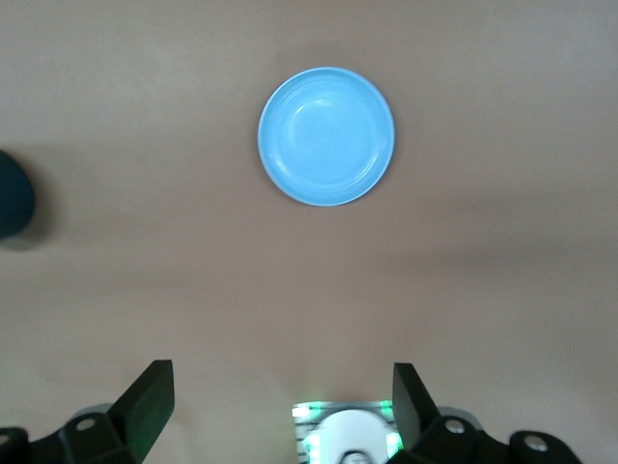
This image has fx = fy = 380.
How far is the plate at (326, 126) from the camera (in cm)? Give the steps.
Physical size ≈ 20.1 cm
Edge pixels: (326, 68), (326, 205)
Size in the image = 205 − 68 = 137 px
Depth = focal length × physical size / size in the image = 380 × 20.1 / 137 = 55.8 cm
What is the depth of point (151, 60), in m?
0.554
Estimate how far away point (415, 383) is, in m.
0.128
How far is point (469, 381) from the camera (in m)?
0.694
